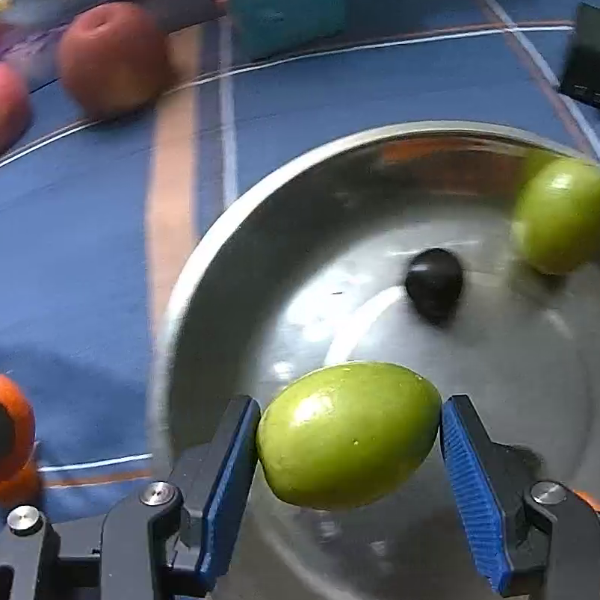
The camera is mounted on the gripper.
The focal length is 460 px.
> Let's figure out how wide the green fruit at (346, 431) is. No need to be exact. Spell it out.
Five centimetres.
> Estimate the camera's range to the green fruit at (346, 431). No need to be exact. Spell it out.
Eleven centimetres.
